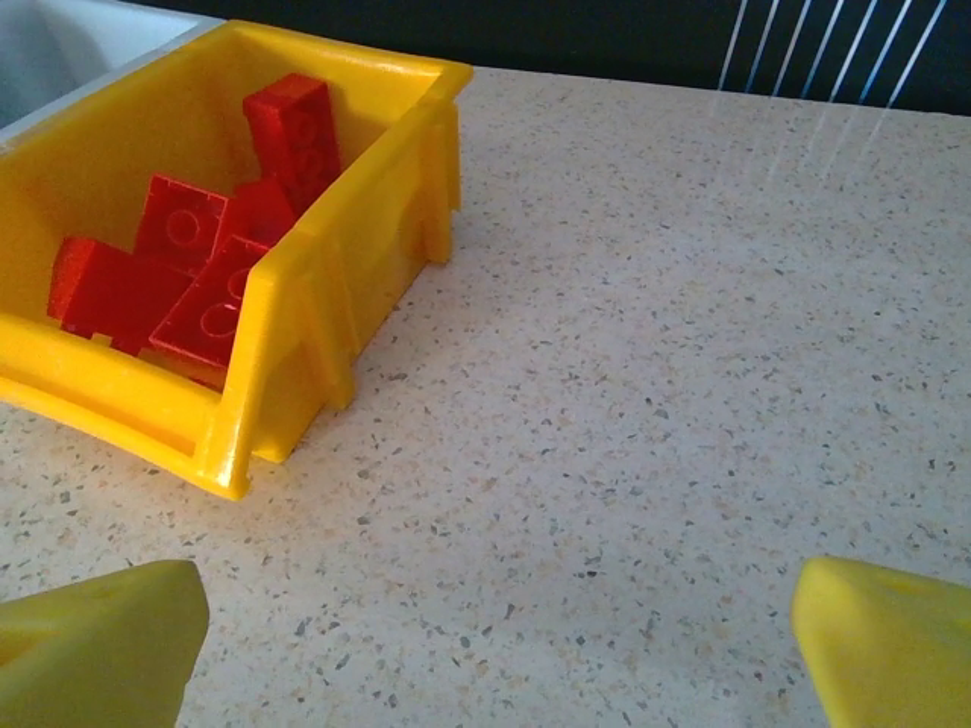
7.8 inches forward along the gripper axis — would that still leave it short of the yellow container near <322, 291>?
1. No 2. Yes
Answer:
1. No
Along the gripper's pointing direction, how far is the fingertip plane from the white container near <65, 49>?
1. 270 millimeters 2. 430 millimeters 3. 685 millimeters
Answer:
1. 270 millimeters
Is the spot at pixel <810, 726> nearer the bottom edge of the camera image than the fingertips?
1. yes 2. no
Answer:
1. yes
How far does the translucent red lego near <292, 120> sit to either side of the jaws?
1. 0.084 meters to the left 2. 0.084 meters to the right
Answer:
1. 0.084 meters to the left
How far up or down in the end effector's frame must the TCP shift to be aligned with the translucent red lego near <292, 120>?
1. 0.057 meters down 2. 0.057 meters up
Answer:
2. 0.057 meters up
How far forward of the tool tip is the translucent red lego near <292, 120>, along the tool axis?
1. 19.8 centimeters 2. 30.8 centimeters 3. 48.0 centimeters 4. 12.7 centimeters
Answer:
1. 19.8 centimeters
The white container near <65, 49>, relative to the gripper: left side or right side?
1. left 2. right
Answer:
1. left
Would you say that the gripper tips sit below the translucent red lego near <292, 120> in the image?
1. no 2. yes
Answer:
2. yes
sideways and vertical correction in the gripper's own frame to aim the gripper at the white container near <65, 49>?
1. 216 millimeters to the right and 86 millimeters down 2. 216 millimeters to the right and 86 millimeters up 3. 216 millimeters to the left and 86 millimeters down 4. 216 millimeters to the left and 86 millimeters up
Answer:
4. 216 millimeters to the left and 86 millimeters up
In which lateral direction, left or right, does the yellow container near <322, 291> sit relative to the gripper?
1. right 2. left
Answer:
2. left
